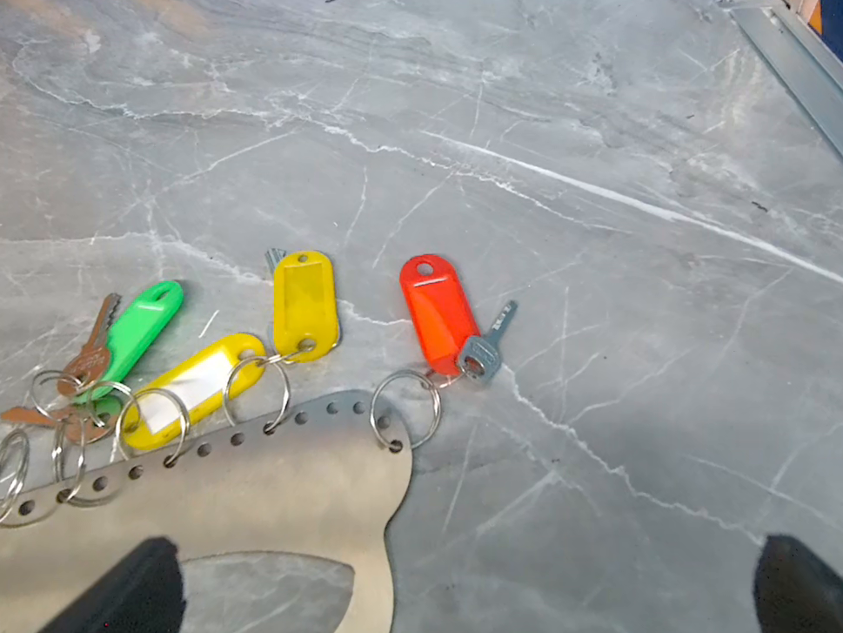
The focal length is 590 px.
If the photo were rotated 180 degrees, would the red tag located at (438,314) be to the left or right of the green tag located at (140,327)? Left.
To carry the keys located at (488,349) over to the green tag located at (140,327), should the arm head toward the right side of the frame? No.
